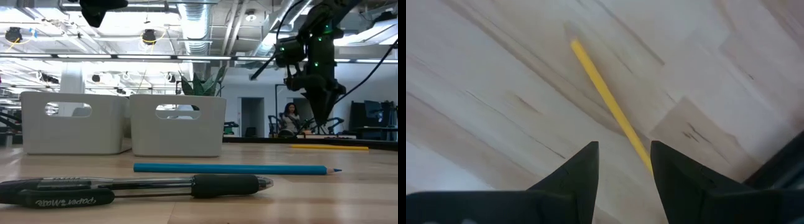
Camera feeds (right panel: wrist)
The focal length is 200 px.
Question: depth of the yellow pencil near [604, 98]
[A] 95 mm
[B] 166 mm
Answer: B

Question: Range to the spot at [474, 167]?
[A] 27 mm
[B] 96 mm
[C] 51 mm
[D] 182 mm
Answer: D

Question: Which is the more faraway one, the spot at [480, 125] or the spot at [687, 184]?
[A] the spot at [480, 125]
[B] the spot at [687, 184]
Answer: A

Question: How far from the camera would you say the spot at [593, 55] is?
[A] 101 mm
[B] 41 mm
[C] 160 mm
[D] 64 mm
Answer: C

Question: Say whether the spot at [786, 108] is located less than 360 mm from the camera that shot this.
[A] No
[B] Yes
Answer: B

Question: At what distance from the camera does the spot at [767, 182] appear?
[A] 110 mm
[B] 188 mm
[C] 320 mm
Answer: B

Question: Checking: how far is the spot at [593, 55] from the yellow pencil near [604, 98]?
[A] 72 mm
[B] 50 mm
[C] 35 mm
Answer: C

